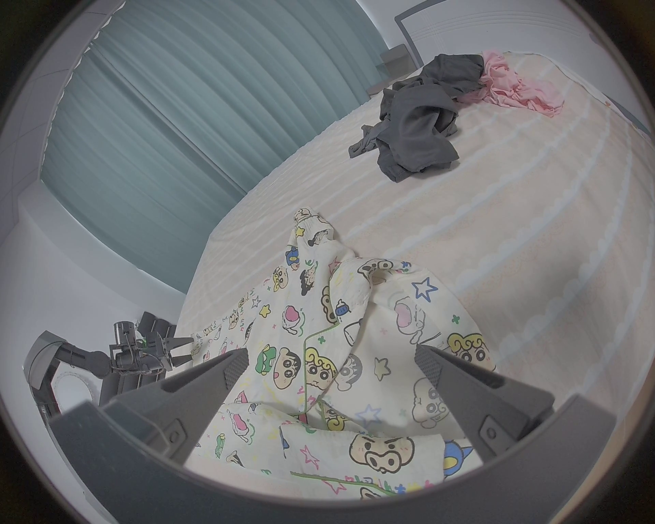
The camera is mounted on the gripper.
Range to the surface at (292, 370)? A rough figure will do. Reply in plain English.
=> The surface at (292, 370) sits about 207 mm away.
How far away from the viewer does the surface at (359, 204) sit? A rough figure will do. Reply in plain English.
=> That's 315 mm.
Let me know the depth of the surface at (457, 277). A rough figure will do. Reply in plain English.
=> That's 155 mm.
